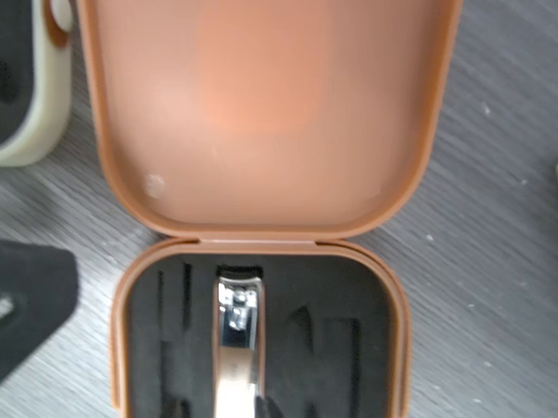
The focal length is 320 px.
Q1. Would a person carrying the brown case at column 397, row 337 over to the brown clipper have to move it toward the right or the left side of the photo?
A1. Left.

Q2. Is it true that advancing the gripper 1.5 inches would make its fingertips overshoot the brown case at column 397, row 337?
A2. Yes.

